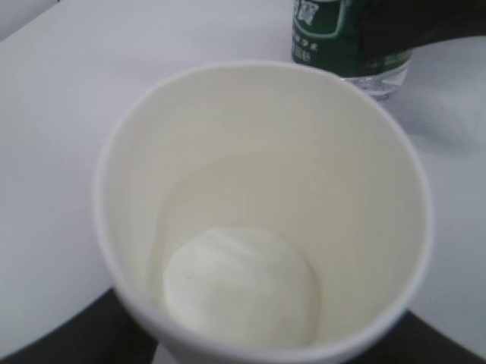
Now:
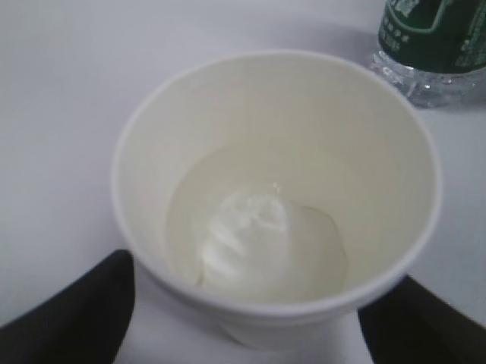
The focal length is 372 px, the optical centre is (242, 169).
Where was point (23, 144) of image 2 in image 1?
out of view
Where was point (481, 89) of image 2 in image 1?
[400, 85]
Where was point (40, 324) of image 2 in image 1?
on the gripper
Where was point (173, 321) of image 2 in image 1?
out of view
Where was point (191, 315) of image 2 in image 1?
out of view
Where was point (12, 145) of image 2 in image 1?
out of view
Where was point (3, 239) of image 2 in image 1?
out of view
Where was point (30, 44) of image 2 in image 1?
out of view
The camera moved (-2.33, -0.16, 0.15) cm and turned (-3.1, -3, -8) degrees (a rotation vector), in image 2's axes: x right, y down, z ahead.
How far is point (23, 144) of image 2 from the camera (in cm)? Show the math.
Match in image 1: out of view, so can't triangulate
Depth by eye ≈ 20.8 cm
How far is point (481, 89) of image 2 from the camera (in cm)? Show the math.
Match in image 1: (400, 85)
Lens distortion: small
Corrected for the turn = (400, 85) rotated by (3.1, 3, 8) degrees = (438, 86)
Shift in x = 438 - 481 = -43 px
Pixels from centre = 438 - 242 = 196 px
Depth = (focal length * move right - pixels from centre * move ahead) / shift = (372 * (-2.33) - 196 * 0.15) / (-43) = (-866.76 - 29.4) / (-43) = -896.16 / (-43) = 20.8 cm
